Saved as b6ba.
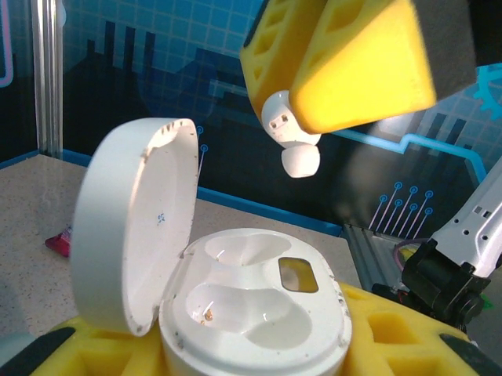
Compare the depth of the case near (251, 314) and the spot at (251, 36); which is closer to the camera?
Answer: The case near (251, 314)
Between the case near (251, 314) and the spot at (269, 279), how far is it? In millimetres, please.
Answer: 10 millimeters
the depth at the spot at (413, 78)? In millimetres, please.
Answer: 81 millimeters
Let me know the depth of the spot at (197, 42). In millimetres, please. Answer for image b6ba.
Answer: 614 millimeters
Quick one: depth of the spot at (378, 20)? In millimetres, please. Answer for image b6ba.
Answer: 73 millimeters
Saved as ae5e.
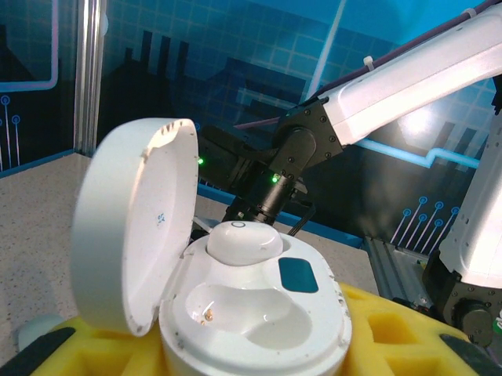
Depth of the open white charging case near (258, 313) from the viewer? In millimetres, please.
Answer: 61 millimeters
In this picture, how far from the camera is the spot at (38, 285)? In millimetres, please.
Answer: 366 millimeters
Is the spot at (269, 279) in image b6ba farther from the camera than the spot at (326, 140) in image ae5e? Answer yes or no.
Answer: No
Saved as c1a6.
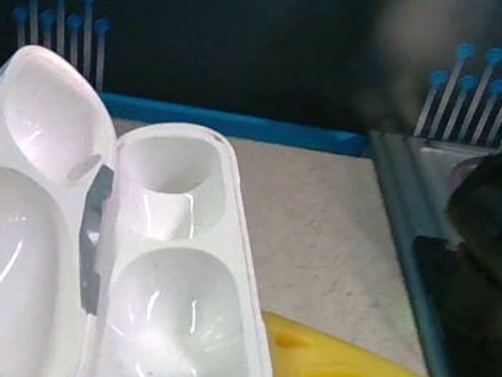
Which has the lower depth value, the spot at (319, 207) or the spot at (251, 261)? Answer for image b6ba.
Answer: The spot at (251, 261)
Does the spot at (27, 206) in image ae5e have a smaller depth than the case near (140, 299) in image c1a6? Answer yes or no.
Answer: No
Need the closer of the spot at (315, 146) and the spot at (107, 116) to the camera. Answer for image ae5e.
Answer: The spot at (315, 146)
